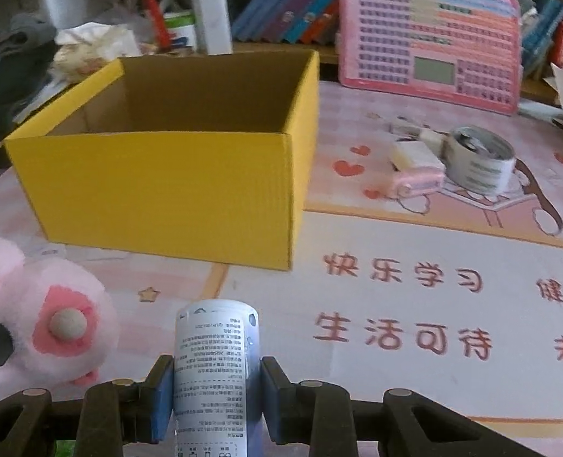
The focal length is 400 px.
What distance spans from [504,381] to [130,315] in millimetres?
285

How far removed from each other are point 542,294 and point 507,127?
366mm

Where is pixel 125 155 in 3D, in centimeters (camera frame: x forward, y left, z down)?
(27.5, 11.0, -5.5)

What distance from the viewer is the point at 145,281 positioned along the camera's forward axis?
31.7cm

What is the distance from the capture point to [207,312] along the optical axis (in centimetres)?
13.2

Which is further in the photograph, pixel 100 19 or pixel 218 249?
pixel 100 19

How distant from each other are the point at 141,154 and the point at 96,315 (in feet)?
0.48

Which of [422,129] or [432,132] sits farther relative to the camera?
[422,129]

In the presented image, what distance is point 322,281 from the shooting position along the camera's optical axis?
0.32 m

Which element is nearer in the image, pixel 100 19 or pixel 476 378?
pixel 476 378

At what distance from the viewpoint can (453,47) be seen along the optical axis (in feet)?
1.95

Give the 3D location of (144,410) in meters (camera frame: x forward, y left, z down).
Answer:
(0.087, 0.032, 0.044)

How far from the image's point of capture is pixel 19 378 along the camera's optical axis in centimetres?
14.2

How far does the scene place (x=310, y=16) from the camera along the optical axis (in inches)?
27.21

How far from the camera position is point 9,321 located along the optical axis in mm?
133

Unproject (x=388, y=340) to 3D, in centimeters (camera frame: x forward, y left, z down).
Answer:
(27.5, -7.8, 7.7)

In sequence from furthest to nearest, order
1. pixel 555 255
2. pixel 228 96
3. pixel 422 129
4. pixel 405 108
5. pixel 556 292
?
pixel 405 108 → pixel 422 129 → pixel 228 96 → pixel 555 255 → pixel 556 292

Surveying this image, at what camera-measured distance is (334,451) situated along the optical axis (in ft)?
0.21

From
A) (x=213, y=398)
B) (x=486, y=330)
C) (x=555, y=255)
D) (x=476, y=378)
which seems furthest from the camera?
(x=555, y=255)

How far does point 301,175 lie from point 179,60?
221 mm

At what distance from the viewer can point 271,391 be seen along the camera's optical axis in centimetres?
10.4

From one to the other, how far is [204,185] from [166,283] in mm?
90

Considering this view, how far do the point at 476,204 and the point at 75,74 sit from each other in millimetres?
614
